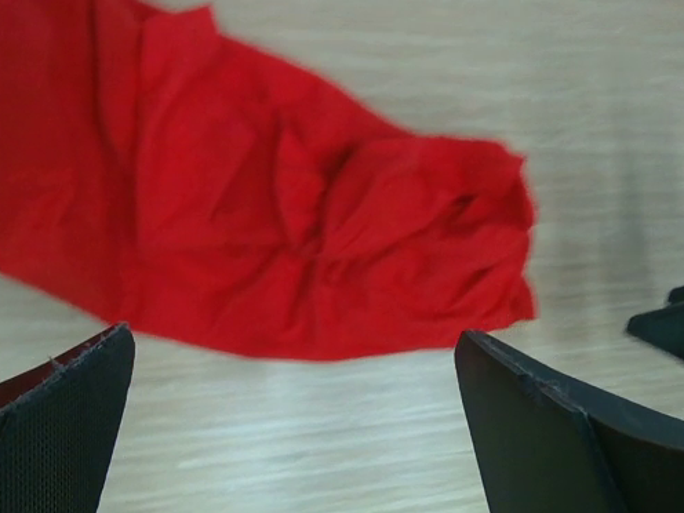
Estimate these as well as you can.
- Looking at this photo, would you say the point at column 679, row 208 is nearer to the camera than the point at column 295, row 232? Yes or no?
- No
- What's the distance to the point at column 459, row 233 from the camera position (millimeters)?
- Roughly 387 mm
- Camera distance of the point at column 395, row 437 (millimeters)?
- Roughly 392 mm
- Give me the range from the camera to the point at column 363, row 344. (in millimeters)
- Roughly 387 mm
